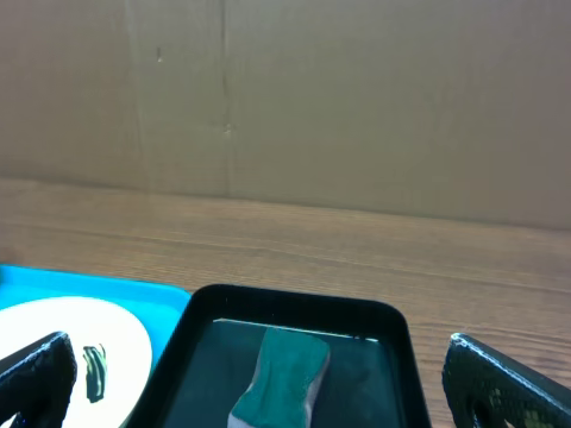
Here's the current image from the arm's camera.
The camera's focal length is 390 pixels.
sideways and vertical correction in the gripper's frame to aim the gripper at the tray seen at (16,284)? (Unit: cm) Shift 26.7 centimeters left and 17.6 centimeters down.
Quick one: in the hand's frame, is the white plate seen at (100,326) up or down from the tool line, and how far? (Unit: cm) The gripper should go 16.7 centimeters down.
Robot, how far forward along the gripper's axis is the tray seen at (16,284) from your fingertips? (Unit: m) The tray seen at (16,284) is 0.277 meters ahead.
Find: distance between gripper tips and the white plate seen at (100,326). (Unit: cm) roughly 29.8 centimeters
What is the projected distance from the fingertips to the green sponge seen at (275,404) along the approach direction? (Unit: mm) Around 111 millimeters forward.
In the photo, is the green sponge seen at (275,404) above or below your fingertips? In the photo, the green sponge seen at (275,404) is below the fingertips.
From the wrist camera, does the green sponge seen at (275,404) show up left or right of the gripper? right
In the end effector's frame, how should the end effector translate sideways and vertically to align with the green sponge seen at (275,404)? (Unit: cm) It's 1.2 centimeters right and 15.5 centimeters down.
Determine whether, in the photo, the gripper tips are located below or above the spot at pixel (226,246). In the photo, the gripper tips are below the spot at pixel (226,246).
